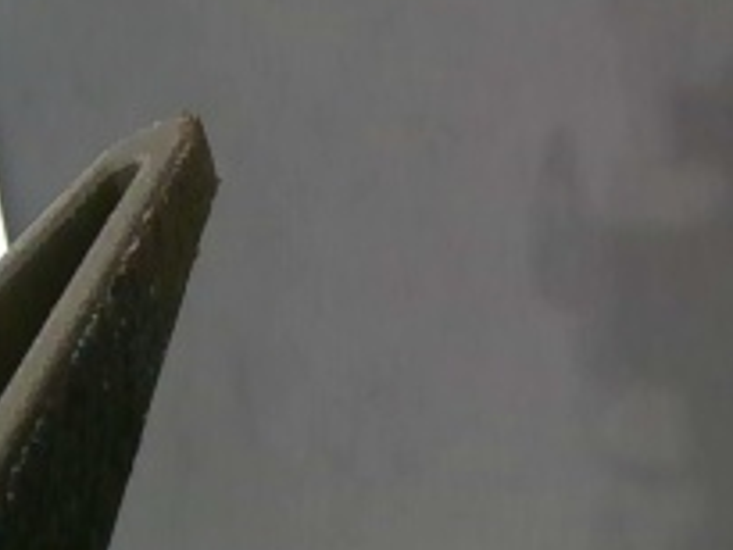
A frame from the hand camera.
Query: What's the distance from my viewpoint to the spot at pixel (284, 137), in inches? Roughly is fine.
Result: 15 in
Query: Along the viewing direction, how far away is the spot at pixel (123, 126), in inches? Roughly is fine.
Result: 16 in
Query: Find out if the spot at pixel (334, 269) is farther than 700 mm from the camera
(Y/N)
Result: N
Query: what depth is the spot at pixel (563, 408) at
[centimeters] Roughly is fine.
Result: 37 cm
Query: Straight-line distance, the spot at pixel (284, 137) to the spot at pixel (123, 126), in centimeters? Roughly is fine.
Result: 6 cm
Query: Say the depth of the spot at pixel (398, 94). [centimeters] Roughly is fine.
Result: 37 cm
